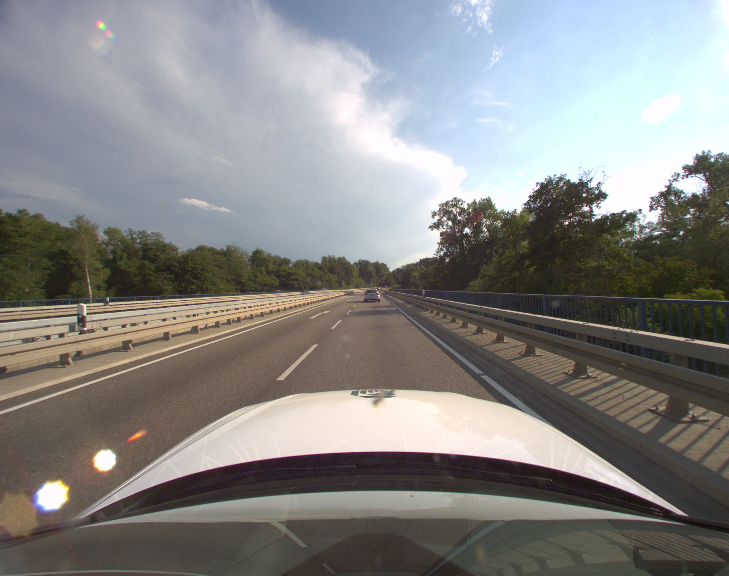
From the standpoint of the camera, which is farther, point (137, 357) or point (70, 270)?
point (70, 270)

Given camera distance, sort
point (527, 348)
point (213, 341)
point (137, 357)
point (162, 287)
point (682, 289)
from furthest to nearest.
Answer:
point (162, 287) > point (682, 289) > point (213, 341) > point (137, 357) > point (527, 348)

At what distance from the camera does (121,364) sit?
18.7ft

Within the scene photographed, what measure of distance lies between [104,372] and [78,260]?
78.2m

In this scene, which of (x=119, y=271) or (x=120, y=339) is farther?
(x=119, y=271)

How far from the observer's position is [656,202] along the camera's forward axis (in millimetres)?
58259

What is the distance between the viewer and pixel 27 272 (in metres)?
44.5

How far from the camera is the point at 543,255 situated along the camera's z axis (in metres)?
27.5

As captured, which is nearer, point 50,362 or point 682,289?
point 50,362

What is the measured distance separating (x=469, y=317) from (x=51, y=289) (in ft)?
285

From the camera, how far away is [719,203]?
33.3m

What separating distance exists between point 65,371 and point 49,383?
67cm

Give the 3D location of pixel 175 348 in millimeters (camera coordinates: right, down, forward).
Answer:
(-5172, 1629, 7285)

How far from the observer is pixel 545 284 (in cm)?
2152

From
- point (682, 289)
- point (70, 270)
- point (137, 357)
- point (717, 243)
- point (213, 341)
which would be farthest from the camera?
point (70, 270)

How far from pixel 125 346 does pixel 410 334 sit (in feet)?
25.3

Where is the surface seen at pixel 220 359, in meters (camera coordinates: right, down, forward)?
(-3.26, 1.59, 5.97)

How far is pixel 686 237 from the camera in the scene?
35080mm

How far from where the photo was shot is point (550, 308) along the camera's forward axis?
6707 mm

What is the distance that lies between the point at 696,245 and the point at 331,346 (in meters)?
45.8

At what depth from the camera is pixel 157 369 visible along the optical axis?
17.8 feet

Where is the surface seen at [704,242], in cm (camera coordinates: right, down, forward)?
(3865, -503, 3153)

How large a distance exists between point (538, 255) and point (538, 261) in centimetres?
436
